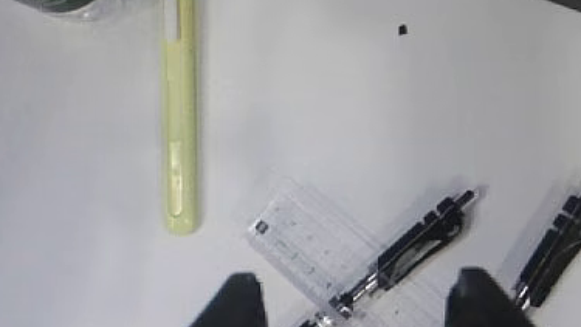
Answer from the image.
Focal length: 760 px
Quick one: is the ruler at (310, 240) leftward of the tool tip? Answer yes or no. Yes.
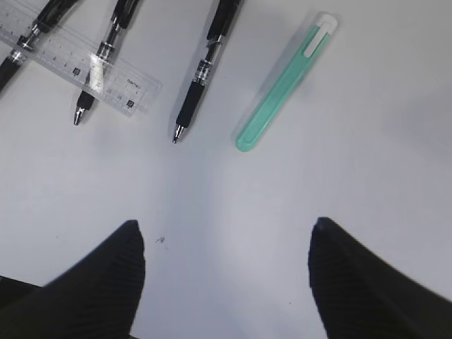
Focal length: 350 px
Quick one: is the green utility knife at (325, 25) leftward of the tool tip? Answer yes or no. No.
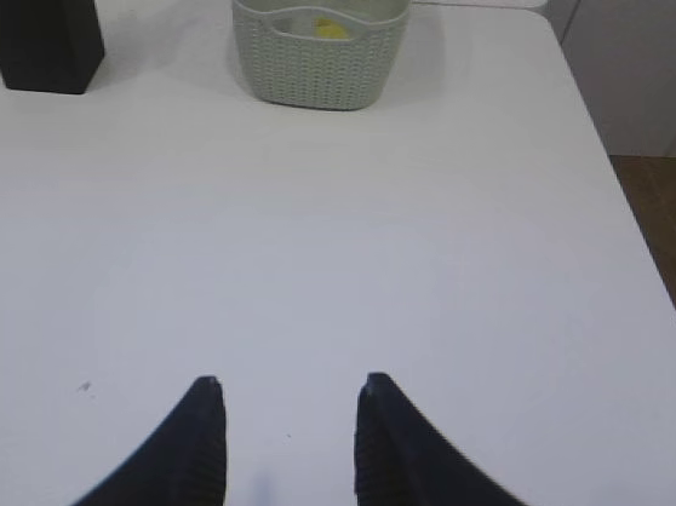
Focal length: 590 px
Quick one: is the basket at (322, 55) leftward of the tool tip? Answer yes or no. No.
